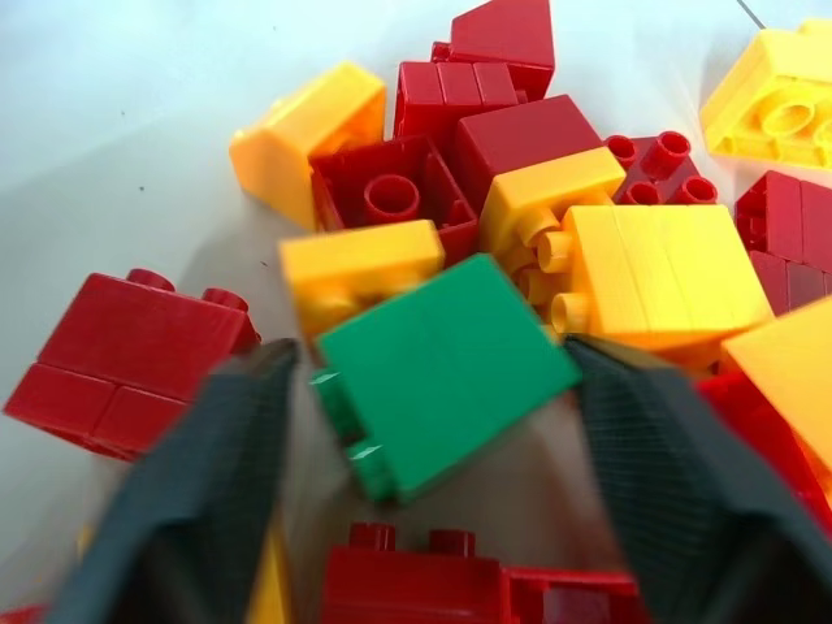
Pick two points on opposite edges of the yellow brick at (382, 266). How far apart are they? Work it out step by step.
Real size: about 3.1 cm
Endpoints: (290, 297), (441, 247)
Apparent size = sqrt((441 - 290)^2 + (297 - 247)^2) = 159 px
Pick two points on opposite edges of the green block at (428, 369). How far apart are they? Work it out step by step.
Real size: about 3.0 cm
Endpoints: (382, 303), (482, 446)
Apparent size = sqrt((482 - 382)^2 + (446 - 303)^2) = 174 px
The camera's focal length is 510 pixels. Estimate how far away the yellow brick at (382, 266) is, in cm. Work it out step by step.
Depth = focal length * real size / apparent size = 510 * 3.1 / 159 = 9.9 cm
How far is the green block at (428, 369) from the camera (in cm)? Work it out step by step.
Depth = focal length * real size / apparent size = 510 * 3.0 / 174 = 8.8 cm
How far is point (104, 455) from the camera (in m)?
0.103
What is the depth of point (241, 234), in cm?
13.6
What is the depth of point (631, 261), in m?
0.105
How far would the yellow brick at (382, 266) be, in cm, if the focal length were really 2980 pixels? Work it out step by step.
Depth = focal length * real size / apparent size = 2980 * 3.1 / 159 = 58.1 cm
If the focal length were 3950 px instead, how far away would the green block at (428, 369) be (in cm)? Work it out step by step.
Depth = focal length * real size / apparent size = 3950 * 3.0 / 174 = 68.1 cm
